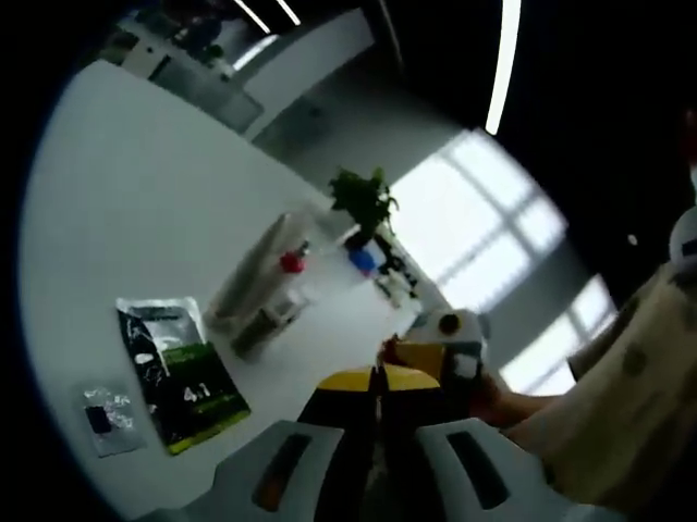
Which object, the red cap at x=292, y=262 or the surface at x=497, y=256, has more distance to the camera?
The surface at x=497, y=256.
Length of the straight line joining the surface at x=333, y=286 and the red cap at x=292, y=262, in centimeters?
39.9 cm.
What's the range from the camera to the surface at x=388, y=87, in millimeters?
2431 mm.
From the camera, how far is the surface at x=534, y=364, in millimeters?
1934 mm.
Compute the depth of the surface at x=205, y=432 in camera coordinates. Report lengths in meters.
0.131 m.
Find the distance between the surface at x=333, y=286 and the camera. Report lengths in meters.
0.655 m.
